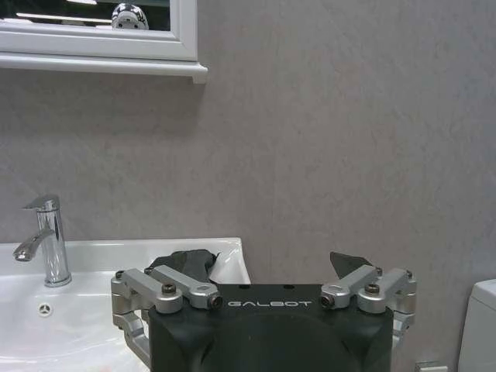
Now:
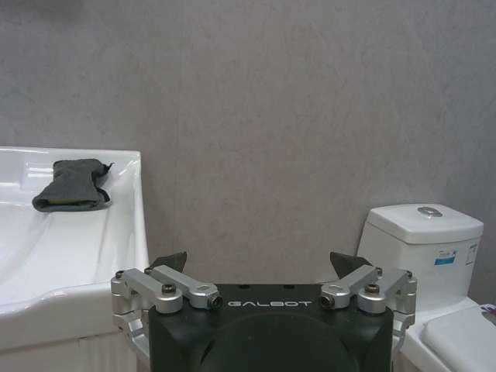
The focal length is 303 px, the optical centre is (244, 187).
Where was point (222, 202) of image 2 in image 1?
[315, 280]
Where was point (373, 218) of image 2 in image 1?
[477, 292]
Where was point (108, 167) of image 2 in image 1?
[216, 256]
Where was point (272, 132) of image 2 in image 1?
[361, 211]
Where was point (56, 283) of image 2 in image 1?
out of view
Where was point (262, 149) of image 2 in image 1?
[352, 227]
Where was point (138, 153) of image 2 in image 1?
[239, 239]
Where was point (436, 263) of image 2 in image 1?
out of view
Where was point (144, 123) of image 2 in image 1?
[243, 212]
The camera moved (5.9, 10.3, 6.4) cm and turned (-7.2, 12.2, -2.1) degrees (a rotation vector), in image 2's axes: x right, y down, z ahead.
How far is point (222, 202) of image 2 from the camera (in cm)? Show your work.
Match in image 1: (315, 280)
Lens distortion: small
Without the rotation = (315, 280) rotated by (7.2, -12.2, 2.1) degrees = (246, 239)
Disparity in y = 239 − 202 = 37 px
Pixels from centre = 239 − 187 = 52 px
Depth = (focal length × move down − pixels from centre × move ahead) ÷ disparity = (303 × 10.3 − 52 × 6.4) ÷ 37 = (3120.9 − 332.8) ÷ 37 = 2788.1 ÷ 37 = 75.4 cm
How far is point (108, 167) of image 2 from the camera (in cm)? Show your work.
Match in image 1: (216, 256)
Lens distortion: small
Without the rotation = (216, 256) rotated by (7.2, -12.2, 2.1) degrees = (148, 217)
Disparity in y = 217 − 167 = 50 px
Pixels from centre = 217 − 187 = 30 px
Depth = (focal length × move down − pixels from centre × move ahead) ÷ disparity = (303 × 10.3 − 30 × 6.4) ÷ 50 = (3120.9 − 192) ÷ 50 = 2928.9 ÷ 50 = 58.6 cm
